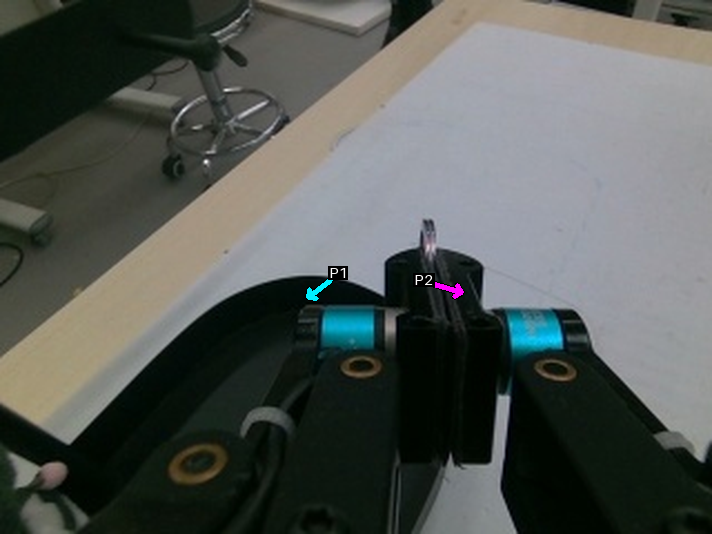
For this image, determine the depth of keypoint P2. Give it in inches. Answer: ~3.7 inches
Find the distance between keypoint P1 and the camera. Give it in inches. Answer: ~11.3 inches
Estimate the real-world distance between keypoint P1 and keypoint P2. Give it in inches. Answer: ~7.9 inches
